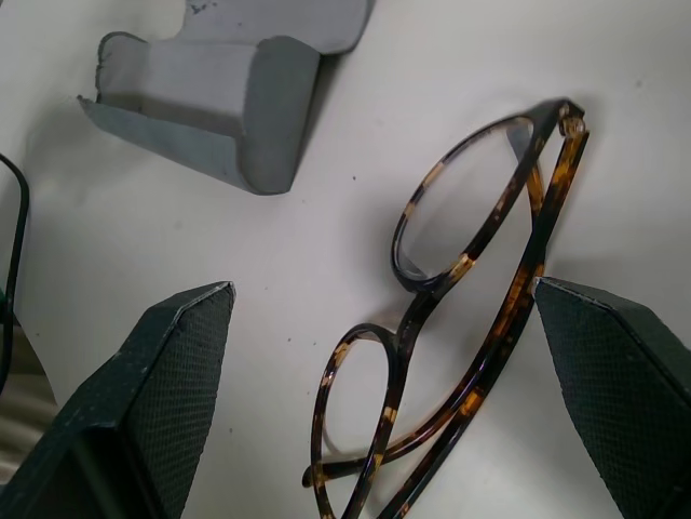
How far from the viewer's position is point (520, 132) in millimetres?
123

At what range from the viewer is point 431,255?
132 millimetres

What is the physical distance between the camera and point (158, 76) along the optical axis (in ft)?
0.747

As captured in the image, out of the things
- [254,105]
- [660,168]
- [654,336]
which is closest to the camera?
[654,336]

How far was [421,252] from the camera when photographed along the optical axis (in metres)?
0.134

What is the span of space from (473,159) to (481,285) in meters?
0.039

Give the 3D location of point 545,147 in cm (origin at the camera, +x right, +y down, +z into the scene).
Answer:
(5.8, -3.1, 11.9)

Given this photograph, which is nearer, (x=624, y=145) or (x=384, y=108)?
(x=624, y=145)

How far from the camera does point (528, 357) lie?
0.360ft

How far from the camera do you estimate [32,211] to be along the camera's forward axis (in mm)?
323

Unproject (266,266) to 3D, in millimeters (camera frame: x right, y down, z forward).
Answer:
(-30, 3, 172)

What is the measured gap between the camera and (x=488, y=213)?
0.405 ft

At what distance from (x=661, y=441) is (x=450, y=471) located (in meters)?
0.065

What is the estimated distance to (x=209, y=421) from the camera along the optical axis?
8.5 centimetres

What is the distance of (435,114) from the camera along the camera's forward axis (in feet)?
0.465

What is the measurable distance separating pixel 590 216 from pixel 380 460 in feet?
0.293

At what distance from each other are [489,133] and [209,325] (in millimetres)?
98

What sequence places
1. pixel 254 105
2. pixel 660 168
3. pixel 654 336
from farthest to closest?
pixel 254 105 → pixel 660 168 → pixel 654 336

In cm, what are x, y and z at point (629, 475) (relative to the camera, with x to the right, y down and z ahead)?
(4.7, 3.5, 6.8)

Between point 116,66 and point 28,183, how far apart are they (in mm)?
161

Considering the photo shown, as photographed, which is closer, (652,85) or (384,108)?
(652,85)

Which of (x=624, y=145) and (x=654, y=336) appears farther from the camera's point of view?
(x=624, y=145)
